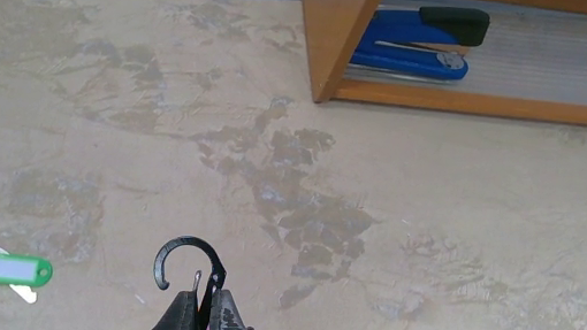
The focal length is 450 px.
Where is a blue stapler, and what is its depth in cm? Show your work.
Pixel: (387, 48)
Opposite edges: (416, 75), (423, 7)
Size in the image = sqrt((423 - 416)**2 + (75 - 7)**2) = 68 px
Real size ~ 6.3 cm
Depth = focal length * real size / size in the image = 450 * 6.3 / 68 = 41.7 cm
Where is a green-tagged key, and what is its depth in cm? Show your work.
Pixel: (0, 268)
Opposite edges: (14, 284), (17, 255)
Size in the image = sqrt((17 - 14)**2 + (284 - 255)**2) = 29 px
Real size ~ 2.1 cm
Depth = focal length * real size / size in the image = 450 * 2.1 / 29 = 32.6 cm
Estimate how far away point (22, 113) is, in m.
0.380
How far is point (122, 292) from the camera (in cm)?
33.0
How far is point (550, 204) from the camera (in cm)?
42.2
